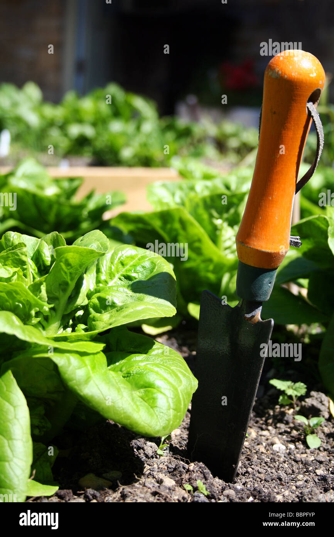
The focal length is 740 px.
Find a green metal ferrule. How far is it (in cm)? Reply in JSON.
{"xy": [254, 282], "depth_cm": 45.0}
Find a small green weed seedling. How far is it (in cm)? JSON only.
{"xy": [289, 391], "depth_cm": 55.2}
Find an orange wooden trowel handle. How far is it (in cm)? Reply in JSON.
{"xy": [279, 156], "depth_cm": 42.4}
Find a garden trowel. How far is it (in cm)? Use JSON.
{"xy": [255, 265], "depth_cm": 44.3}
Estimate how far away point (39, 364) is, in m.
0.439
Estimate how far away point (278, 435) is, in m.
0.535
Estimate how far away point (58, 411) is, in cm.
46.1
